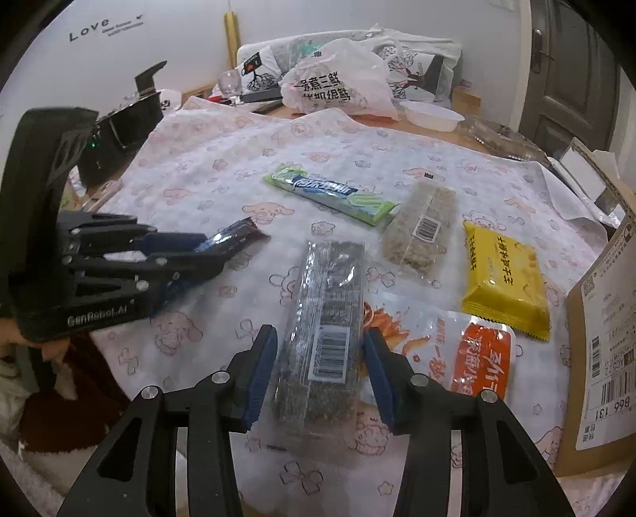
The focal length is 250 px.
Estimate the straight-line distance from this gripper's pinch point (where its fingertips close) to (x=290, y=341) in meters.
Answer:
0.015

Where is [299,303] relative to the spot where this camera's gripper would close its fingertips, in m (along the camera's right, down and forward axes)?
(-0.011, -0.018, 0.014)

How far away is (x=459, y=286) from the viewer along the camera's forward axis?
15.3 cm

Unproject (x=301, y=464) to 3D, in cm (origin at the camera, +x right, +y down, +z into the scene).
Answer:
(-0.7, 9.3, 9.1)

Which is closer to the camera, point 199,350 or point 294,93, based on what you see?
point 199,350

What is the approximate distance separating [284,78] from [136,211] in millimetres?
408

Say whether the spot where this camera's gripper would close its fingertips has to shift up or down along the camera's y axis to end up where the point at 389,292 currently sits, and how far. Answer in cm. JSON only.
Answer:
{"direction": "up", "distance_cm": 2.3}

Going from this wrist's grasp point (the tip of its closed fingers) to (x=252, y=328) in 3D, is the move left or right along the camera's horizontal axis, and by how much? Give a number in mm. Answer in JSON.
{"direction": "left", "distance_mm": 40}

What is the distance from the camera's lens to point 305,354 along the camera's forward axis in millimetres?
122

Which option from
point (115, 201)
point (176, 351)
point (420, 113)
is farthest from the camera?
point (420, 113)

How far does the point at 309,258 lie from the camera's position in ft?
0.541

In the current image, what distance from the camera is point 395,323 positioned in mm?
138

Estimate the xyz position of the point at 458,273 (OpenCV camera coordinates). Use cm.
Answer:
(10.6, 0.1, 16.1)

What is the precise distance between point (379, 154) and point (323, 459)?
32.9 cm

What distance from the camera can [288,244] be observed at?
0.621 ft

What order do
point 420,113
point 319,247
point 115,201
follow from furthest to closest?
point 420,113, point 115,201, point 319,247

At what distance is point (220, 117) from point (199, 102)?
0.248 feet

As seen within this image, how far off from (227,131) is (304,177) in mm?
317

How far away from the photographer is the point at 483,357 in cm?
11.0

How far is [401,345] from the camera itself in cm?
12.7

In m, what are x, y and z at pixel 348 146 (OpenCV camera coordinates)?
(0.046, -0.180, 0.318)

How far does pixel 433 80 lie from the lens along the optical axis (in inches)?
38.50

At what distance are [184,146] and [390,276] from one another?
465 millimetres

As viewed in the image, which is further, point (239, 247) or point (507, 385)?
point (239, 247)

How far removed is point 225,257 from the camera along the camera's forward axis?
17.3 centimetres

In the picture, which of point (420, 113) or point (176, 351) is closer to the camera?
point (176, 351)

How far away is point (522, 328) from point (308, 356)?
14.5cm
